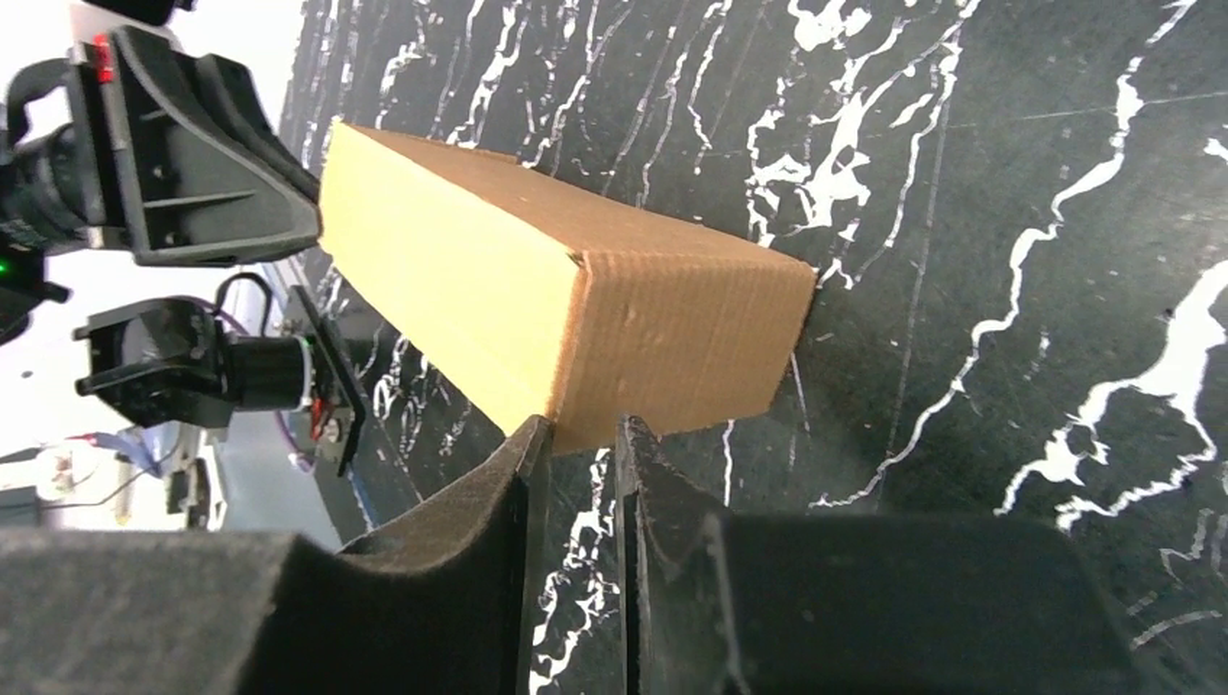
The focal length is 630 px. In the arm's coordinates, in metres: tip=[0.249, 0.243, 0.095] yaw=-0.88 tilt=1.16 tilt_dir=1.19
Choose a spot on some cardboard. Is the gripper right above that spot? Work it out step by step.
Cardboard: pixel (590, 310)
Spot straight below the gripper: (597, 427)
Gap right in the image ≈ 0.009 m
Gap up in the image ≈ 0.027 m
Image right, in the arm's axes = (cos(yaw), sin(yaw)) = (cos(-0.88), sin(-0.88)) = (0.637, -0.771)
Image up, in the arm's axes = (-sin(yaw), cos(yaw)) = (0.771, 0.637)
Move = gap right * image right + gap up * image up = 0.009 * (0.637, -0.771) + 0.027 * (0.771, 0.637) = (0.027, 0.010) m
Goal = tip + move = (0.249, 0.243) + (0.027, 0.010) = (0.276, 0.253) m
Length of the move = sqrt(0.027^2 + 0.010^2) = 0.029 m
Lined up (within 0.02 m)? 0.029 >= 0.02, so no
